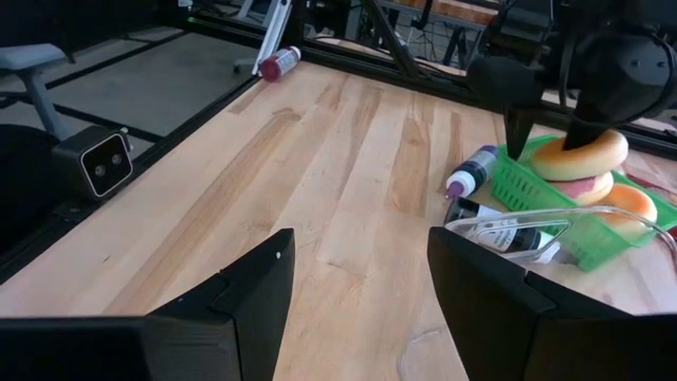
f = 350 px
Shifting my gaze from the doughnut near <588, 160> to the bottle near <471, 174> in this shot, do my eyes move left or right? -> Left
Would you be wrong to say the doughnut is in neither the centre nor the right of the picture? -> Yes
